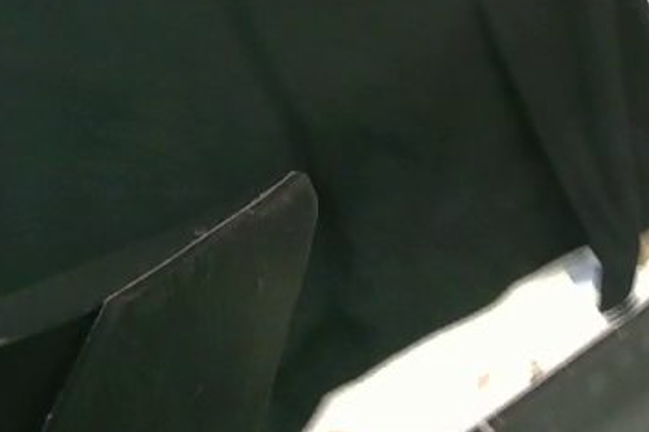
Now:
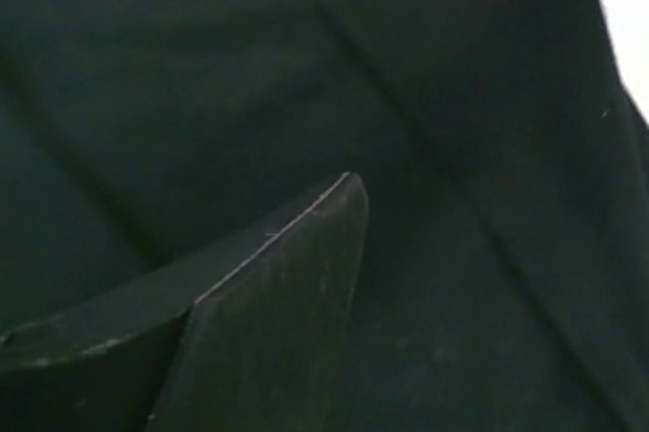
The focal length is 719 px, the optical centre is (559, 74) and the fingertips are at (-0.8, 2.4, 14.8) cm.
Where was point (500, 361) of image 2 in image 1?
[465, 114]
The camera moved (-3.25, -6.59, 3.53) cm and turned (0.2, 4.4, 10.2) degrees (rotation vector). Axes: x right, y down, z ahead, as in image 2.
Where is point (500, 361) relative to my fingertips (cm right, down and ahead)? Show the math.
Same point in image 1: (465, 114)
Lens distortion: small
Corrected for the turn = (465, 114) rotated by (-0.2, -4.4, -10.2) degrees = (417, 138)
Parallax in y = 138 − 361 = -223 px
Pixels from centre = 138 − 74 = 64 px
Depth = (focal length × move down − pixels from centre × move ahead) ÷ parallax = (719 × (-6.59) − 64 × 3.53) ÷ (-223) = (-4738.21 − 225.92) ÷ (-223) = -4964.13 ÷ (-223) = 22.3 cm
Right of the camera = (x − centre x) × depth ÷ focal length = (500 − 559) × 22.3 ÷ 719 = -1.8 cm
Down from the camera = (y − centre y) × depth ÷ focal length = (361 − 74) × 22.3 ÷ 719 = 8.9 cm
From the fingertips = (right, down, depth) − fingertips = (-1.8, 8.9, 22.3) − (-0.8, 2.4, 14.8) = (-1.0, 6.5, 7.5) cm
Between the fingers? no
